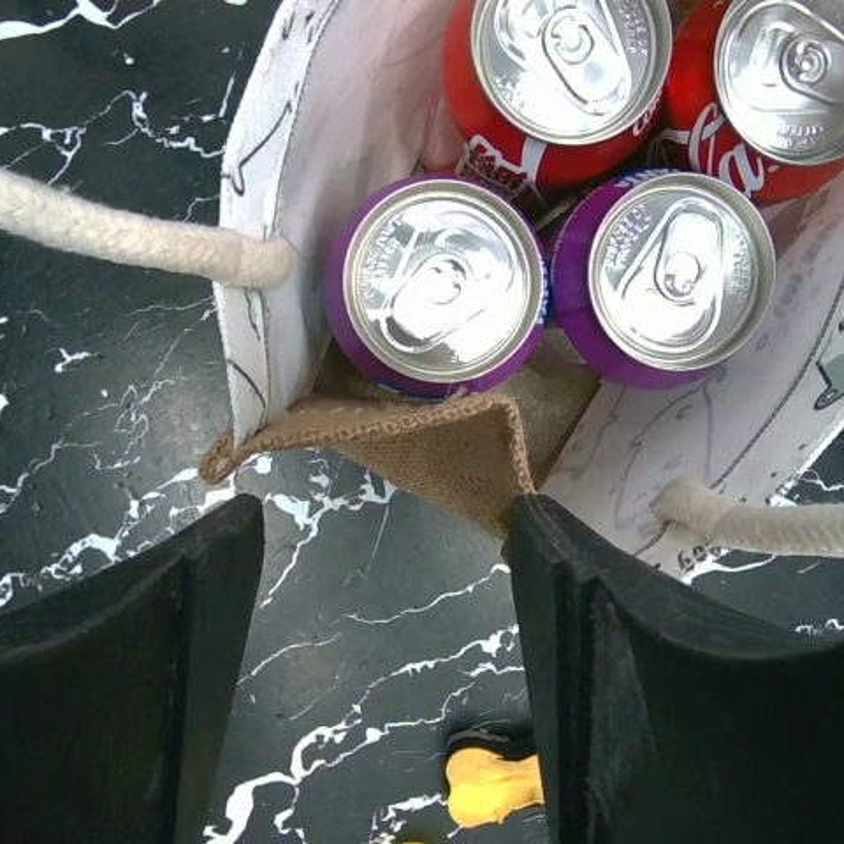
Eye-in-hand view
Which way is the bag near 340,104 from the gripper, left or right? Left, as far as I can tell.
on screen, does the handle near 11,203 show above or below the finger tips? The handle near 11,203 appears above the finger tips in the camera image.
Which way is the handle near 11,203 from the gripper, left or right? Left, as far as I can tell.
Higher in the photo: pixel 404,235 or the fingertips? In the photo, pixel 404,235 appears higher than the fingertips.
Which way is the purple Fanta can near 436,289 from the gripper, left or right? Right, as far as I can tell.
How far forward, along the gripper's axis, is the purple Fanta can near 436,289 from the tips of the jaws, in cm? I'd say 6.4 centimeters.
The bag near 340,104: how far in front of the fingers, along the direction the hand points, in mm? Approximately 118 millimeters.
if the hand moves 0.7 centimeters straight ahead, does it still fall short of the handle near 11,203 yes
